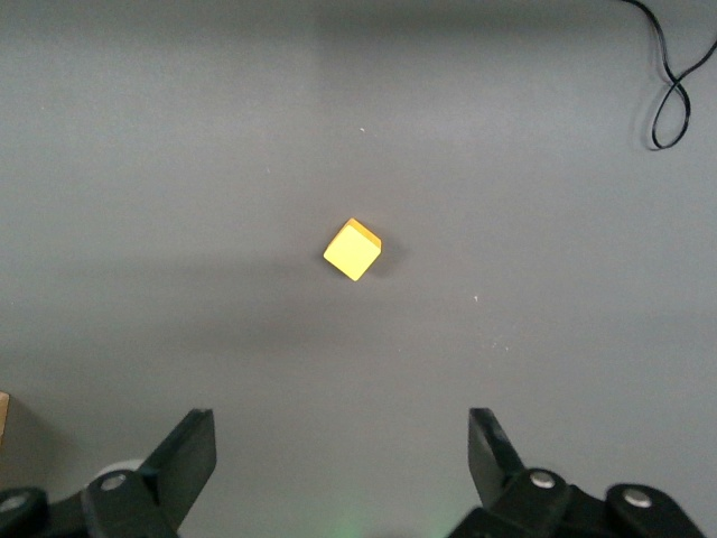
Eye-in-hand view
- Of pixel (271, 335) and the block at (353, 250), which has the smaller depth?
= block at (353, 250)
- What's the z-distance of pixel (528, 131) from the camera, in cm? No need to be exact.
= 51
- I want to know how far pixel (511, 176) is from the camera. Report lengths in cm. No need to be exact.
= 53
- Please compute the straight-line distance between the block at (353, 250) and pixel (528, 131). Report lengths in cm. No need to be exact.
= 25
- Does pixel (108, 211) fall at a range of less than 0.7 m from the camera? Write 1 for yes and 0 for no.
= 1
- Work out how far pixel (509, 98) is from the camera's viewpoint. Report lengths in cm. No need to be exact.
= 50
